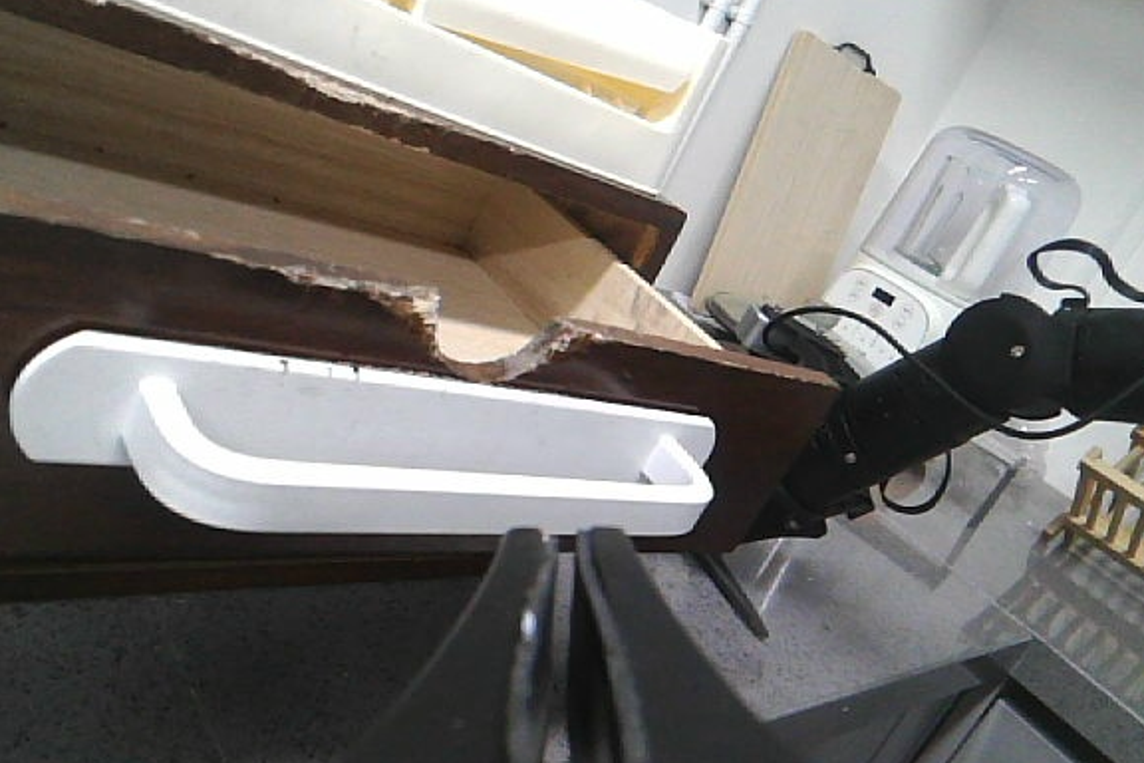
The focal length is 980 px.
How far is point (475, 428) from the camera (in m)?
0.257
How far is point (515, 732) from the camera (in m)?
0.071
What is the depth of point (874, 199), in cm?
157.0
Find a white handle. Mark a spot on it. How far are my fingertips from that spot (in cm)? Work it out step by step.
Where the fingertips would meet: pixel (567, 598), depth: about 11.6 cm
White handle: pixel (114, 388), depth: about 19.5 cm
Ahead = object depth - fingertip depth = 19.5 - 11.6 = 7.9 cm
Right of the fingertips: about -9.0 cm
Down from the fingertips: about -1.9 cm
Total distance = sqrt(ahead^2 + right^2 + down^2) = sqrt(7.9^2 + (-9.0)^2 + (-1.9)^2) = 12.1 cm
